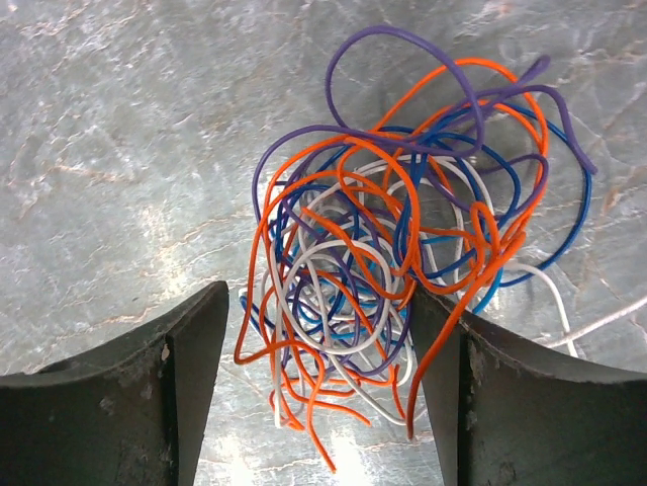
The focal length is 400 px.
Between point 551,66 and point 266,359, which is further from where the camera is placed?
point 266,359

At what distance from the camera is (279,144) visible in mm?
173

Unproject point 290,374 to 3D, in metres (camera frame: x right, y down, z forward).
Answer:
(-0.016, 0.066, 0.200)

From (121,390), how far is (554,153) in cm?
15.9

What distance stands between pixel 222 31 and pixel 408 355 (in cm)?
16.3

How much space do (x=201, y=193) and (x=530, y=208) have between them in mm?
143

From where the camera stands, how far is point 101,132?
7.62 inches

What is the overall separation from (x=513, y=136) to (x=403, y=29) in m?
0.058

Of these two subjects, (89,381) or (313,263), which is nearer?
(89,381)

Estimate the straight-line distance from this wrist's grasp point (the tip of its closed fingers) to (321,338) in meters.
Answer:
0.041

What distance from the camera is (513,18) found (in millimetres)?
141

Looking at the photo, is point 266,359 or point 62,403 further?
point 266,359

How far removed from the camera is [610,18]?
134mm

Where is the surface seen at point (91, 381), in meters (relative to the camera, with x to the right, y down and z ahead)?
(-0.038, 0.022, 0.064)

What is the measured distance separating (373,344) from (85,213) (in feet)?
0.539

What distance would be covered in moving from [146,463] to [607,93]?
0.180 m

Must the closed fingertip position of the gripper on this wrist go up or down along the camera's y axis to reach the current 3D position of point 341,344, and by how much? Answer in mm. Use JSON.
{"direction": "down", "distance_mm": 29}

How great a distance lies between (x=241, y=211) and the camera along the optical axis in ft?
0.610

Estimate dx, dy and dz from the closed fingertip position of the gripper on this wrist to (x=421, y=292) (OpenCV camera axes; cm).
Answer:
(3.6, -0.2, -1.6)

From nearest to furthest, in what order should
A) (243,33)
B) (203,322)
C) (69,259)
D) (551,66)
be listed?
1. (203,322)
2. (551,66)
3. (243,33)
4. (69,259)

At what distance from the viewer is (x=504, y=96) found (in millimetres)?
144

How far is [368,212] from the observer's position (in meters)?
0.156

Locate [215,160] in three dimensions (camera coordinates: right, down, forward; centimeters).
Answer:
(-4.9, -3.8, 18.3)

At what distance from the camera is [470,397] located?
90 mm

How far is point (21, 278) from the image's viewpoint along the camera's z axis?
232 millimetres

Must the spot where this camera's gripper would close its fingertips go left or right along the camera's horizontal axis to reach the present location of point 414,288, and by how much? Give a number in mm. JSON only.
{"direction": "right", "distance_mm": 35}

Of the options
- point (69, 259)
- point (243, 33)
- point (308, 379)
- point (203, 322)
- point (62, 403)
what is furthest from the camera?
point (69, 259)
